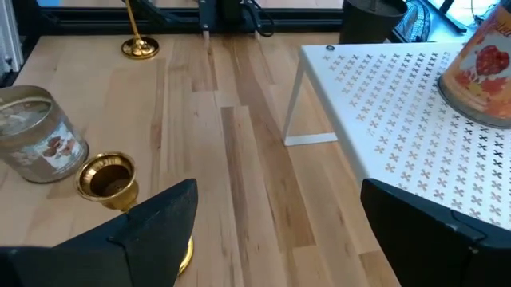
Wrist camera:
As pictured, are the gripper fingers to the right or the left of the candle jar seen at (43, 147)?

Right.

With the gripper fixed, is moving the gold holder seen at (105, 182) to the right what it would take to align them?

Yep.

Relative to where the gold holder seen at (105, 182) is, is the candle jar farther from the lens or closer to it?

Farther.

